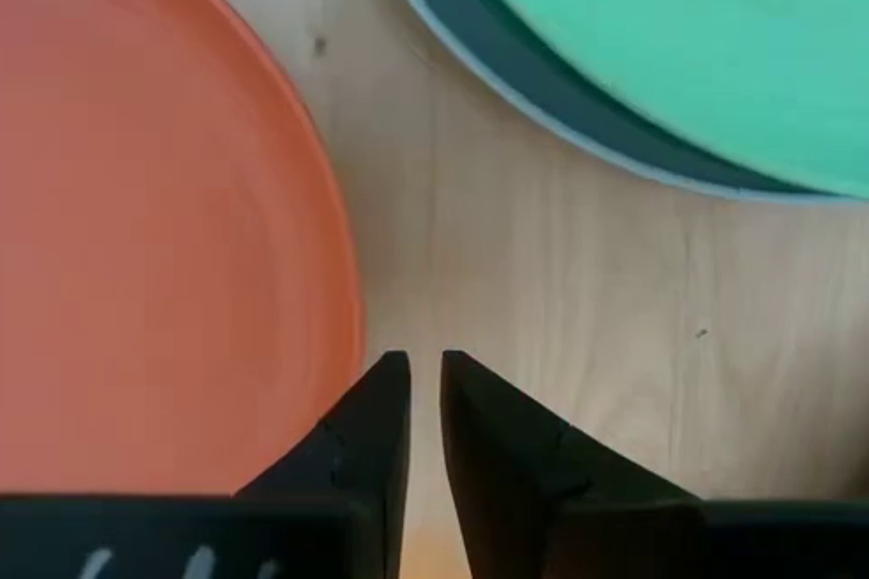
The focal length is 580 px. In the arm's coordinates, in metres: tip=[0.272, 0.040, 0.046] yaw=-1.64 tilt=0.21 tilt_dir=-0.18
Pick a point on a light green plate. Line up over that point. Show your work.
Light green plate: pixel (770, 55)
Going straight down, the gripper lands at: (408, 326)
Offset right in the picture ≈ 0.086 m
Offset up in the picture ≈ 0.069 m
Picture right, in the arm's axes = (cos(yaw), sin(yaw)) = (cos(-1.64), sin(-1.64)) = (-0.069, -0.998)
Picture up, in the arm's axes = (-sin(yaw), cos(yaw)) = (0.998, -0.069)
Move = offset right × picture right + offset up × picture up = 0.086 × (-0.069, -0.998) + 0.069 × (0.998, -0.069) = (0.063, -0.091) m
Target = tip + move = (0.272, 0.040) + (0.063, -0.091) = (0.335, -0.051) m
Distance to move = √(0.063² + (-0.091)²) = 0.111 m
Lined up to begin with (within 0.02 m)? 0.111 ≥ 0.02, so no
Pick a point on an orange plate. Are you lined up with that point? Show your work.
Orange plate: pixel (82, 296)
Going straight down, the gripper lands at: (408, 326)
Offset right in the picture ≈ -0.092 m
Offset up in the picture ≈ 0.010 m
Picture right, in the arm's axes = (cos(yaw), sin(yaw)) = (cos(-1.64), sin(-1.64)) = (-0.069, -0.998)
Picture up, in the arm's axes = (-sin(yaw), cos(yaw)) = (0.998, -0.069)
Move = offset right × picture right + offset up × picture up = -0.092 × (-0.069, -0.998) + 0.010 × (0.998, -0.069) = (0.016, 0.091) m
Target = tip + move = (0.272, 0.040) + (0.016, 0.091) = (0.288, 0.131) m
Distance to move = √(0.016² + 0.091²) = 0.092 m
Lined up (within 0.02 m)? 0.092 ≥ 0.02, so no
